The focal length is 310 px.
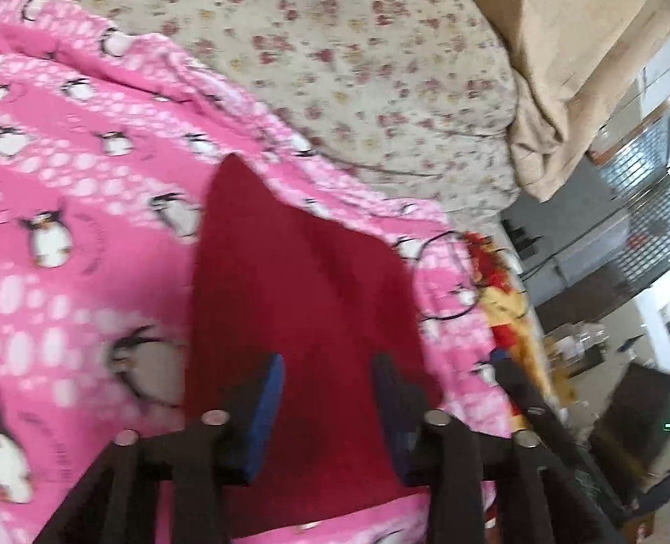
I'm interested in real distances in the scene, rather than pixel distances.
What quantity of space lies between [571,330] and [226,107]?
823 mm

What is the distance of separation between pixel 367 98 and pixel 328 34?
0.439ft

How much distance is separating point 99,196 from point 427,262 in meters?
0.46

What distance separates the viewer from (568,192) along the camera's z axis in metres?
0.82

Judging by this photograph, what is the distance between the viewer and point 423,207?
0.57 m

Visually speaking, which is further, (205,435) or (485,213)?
(485,213)

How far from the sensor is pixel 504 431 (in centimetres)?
34.0

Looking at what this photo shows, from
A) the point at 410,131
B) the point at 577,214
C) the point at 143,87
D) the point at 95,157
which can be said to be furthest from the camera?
the point at 577,214

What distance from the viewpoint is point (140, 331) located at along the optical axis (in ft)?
0.51

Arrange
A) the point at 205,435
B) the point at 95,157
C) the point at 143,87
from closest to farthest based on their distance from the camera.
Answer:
1. the point at 205,435
2. the point at 95,157
3. the point at 143,87

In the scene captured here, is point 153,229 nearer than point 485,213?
Yes

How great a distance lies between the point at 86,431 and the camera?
10.3 cm

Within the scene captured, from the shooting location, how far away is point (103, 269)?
0.513 ft

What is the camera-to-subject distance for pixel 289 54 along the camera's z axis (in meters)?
0.38

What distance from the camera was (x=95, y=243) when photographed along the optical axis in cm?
16.0

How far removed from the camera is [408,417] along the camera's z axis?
0.08m

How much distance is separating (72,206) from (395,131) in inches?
20.12

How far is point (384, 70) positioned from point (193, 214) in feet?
1.38

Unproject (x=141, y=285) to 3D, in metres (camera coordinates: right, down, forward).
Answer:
(-0.126, 0.008, 0.171)

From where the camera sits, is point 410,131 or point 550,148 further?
point 550,148

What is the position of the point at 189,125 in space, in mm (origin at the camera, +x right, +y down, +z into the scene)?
(-180, -184, 319)

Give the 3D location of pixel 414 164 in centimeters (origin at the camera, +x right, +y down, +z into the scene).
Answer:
(15.2, -20.5, 54.9)

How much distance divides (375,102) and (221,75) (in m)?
0.27
